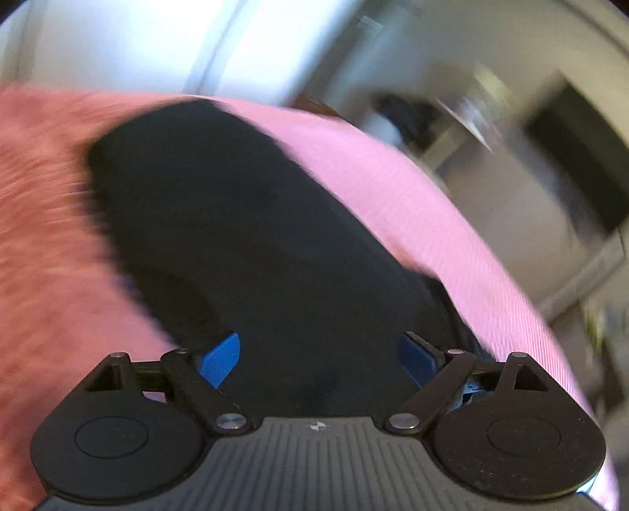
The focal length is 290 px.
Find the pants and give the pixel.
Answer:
[244,219]

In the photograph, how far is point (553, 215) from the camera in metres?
1.514

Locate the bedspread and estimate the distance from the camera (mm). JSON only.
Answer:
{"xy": [393, 188], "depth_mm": 517}

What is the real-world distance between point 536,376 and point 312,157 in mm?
414

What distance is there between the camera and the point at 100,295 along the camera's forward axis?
0.502 ft

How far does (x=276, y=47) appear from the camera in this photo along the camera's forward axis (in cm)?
104.5

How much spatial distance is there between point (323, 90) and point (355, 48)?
0.531 m

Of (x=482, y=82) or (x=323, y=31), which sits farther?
(x=482, y=82)

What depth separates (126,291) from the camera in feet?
0.545

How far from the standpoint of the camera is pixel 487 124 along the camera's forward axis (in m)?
1.444

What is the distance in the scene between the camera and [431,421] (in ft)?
0.195

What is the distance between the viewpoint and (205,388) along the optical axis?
0.237 feet

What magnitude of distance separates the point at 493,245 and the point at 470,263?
63.99 inches

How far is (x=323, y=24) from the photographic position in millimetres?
1034

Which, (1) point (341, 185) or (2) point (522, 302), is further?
(2) point (522, 302)

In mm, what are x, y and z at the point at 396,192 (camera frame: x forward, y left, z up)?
(513, -135, 133)

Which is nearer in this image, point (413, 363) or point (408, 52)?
point (413, 363)

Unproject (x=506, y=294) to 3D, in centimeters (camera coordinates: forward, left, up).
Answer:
(55.2, -40.9, -6.5)

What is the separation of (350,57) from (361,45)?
6.15 inches
